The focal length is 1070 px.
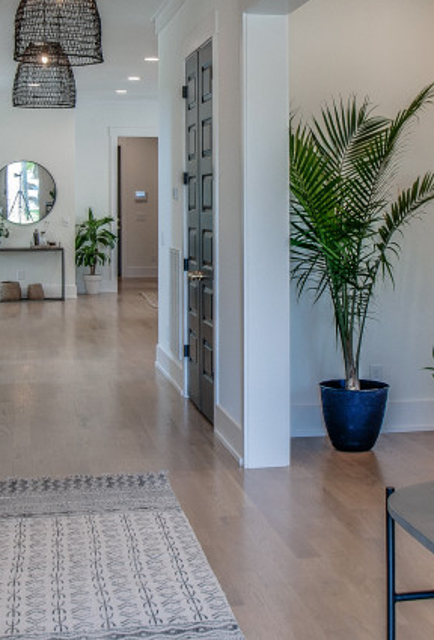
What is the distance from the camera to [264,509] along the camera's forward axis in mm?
4680

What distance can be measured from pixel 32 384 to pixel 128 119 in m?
8.03

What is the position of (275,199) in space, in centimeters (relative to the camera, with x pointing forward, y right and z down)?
(523, 28, -59)

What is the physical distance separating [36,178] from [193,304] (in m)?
7.72

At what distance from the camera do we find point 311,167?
535 cm

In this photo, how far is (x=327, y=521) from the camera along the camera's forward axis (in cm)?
449

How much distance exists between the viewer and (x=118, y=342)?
998cm

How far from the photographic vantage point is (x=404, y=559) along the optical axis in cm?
390

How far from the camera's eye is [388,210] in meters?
5.91

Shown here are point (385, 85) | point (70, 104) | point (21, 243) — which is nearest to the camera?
point (385, 85)

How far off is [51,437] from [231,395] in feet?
3.59

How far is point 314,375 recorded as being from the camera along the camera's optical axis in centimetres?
605

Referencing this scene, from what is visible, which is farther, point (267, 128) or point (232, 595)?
point (267, 128)

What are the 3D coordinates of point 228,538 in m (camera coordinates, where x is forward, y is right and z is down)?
(4.33, 0.05, 0.83)

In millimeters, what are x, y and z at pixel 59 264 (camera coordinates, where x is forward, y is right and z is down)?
(14211, -2070, -746)

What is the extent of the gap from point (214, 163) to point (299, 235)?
2.60ft

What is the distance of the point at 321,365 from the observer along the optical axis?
6037 millimetres

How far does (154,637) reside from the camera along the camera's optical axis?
3.39 meters

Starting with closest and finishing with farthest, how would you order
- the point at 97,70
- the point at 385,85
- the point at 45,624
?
the point at 45,624, the point at 385,85, the point at 97,70

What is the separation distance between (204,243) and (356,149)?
1324 millimetres

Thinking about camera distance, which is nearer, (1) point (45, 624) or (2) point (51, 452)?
(1) point (45, 624)

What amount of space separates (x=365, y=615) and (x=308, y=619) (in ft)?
0.60

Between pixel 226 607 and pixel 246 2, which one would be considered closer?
pixel 226 607
